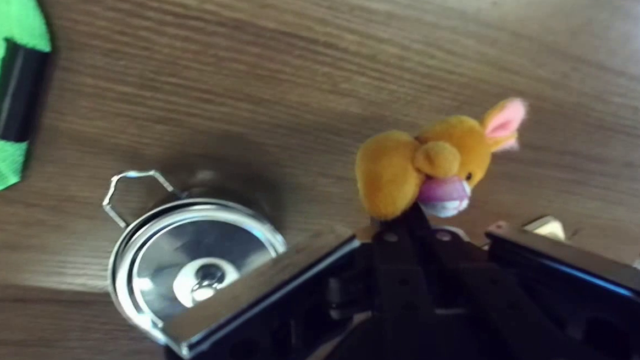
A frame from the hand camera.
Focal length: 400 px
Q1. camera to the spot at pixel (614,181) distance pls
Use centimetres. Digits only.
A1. 29.7

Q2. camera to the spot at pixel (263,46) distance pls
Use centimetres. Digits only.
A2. 22.6

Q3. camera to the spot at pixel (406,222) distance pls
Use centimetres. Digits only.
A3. 14.0

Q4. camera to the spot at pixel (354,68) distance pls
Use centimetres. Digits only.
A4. 23.7

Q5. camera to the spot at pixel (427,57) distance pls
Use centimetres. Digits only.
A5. 24.0

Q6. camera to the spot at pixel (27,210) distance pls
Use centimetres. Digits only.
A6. 24.6

